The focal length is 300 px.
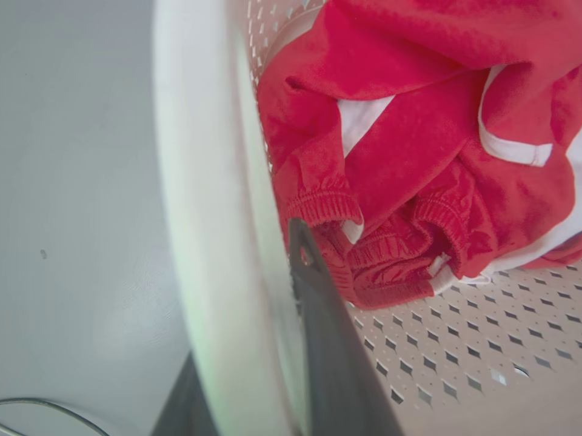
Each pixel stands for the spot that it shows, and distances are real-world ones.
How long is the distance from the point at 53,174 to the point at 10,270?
15.4cm

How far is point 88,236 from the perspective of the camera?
40.4 centimetres

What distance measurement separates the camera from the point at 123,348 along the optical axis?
42.6cm

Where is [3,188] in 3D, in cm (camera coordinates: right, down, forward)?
(-40.2, -4.1, 39.3)

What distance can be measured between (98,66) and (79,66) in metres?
0.027

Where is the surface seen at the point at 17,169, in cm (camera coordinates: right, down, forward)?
(-38.0, -6.7, 39.2)

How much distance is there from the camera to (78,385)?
0.432 meters

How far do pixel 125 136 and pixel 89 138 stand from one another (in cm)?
5.0

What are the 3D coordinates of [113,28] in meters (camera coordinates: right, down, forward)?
(-0.245, -0.261, 0.386)

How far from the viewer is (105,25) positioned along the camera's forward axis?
1.262ft

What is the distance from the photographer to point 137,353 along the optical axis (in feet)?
1.405

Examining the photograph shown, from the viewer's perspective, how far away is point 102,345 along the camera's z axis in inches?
16.70

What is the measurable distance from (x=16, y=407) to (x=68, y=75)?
50.2 centimetres

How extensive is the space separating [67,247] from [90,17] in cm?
32.1

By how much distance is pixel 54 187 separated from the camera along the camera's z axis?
0.395 metres

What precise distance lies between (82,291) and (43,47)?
34.6 cm

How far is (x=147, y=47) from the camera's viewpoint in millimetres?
390

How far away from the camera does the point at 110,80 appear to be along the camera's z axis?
0.392 meters
